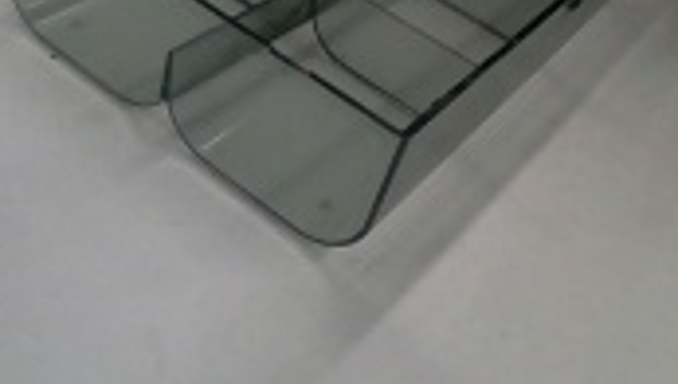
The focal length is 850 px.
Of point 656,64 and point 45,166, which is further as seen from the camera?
point 656,64

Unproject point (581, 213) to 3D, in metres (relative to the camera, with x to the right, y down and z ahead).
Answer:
(0.064, 0.005, 0.231)

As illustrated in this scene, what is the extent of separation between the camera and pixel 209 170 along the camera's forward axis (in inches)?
8.20

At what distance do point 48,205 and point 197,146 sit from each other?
3.9cm

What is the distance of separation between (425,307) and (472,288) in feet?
0.048

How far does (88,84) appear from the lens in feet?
0.716

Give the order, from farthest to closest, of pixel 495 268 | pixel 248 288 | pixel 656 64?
pixel 656 64
pixel 495 268
pixel 248 288

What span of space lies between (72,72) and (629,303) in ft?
0.500

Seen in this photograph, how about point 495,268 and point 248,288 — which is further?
point 495,268

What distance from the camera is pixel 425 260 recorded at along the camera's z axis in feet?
0.675

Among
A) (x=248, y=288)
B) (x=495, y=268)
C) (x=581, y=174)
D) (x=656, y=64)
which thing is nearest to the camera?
(x=248, y=288)

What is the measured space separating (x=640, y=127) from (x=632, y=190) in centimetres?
3.1

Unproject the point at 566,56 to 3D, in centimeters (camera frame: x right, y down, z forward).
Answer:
(7.5, -4.5, 28.3)

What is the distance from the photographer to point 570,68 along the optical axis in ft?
0.915

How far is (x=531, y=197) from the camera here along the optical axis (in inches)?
9.09

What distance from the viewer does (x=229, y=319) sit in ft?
0.591

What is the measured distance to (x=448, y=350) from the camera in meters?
0.190

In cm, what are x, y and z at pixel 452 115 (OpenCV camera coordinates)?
(2.5, -1.7, 18.7)

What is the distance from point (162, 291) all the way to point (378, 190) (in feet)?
0.165

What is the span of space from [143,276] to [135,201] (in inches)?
0.82

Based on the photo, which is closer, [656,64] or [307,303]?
[307,303]

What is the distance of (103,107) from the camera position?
21.4cm

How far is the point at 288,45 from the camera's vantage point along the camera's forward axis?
0.239m
